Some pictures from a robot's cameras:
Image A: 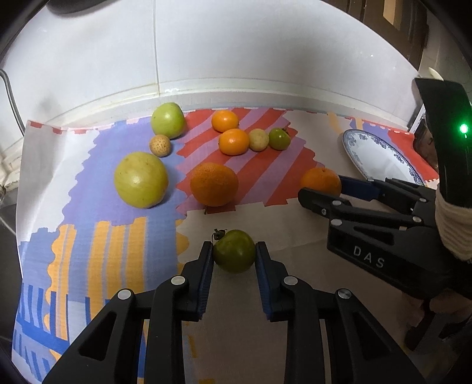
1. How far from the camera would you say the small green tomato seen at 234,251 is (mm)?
The small green tomato seen at 234,251 sits about 103 mm away.
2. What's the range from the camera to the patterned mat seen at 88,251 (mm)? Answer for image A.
119 mm, roughly.
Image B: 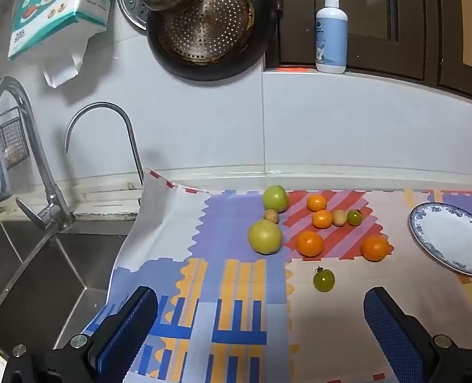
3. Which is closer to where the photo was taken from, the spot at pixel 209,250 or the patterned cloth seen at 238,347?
the patterned cloth seen at 238,347
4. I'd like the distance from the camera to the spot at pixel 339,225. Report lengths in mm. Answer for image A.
It's roughly 87 mm from the lens.
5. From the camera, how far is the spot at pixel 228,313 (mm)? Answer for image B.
Somewhere near 271 mm.
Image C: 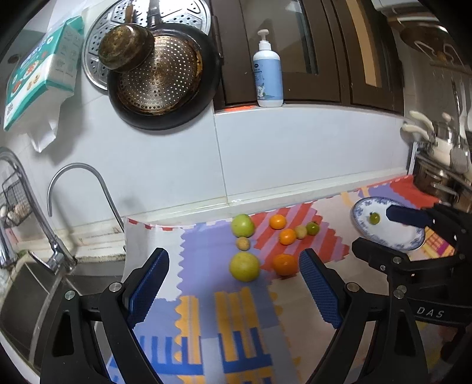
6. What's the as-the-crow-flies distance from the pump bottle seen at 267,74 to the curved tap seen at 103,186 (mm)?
They're about 379 mm apart.
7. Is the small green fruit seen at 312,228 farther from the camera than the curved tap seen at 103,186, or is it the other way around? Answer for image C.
Looks like the small green fruit.
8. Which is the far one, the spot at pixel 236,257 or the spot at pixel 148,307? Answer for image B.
The spot at pixel 236,257, it's more distant.
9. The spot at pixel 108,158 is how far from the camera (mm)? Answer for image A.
195 mm or so.
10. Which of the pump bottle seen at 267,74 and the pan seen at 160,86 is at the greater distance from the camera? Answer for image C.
The pump bottle is more distant.
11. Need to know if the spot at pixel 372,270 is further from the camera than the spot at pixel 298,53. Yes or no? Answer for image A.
No.
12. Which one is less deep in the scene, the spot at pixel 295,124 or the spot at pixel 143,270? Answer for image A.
Closer: the spot at pixel 143,270
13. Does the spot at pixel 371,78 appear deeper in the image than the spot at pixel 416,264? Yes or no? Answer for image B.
Yes.
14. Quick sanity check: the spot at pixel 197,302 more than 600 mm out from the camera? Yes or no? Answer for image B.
No.
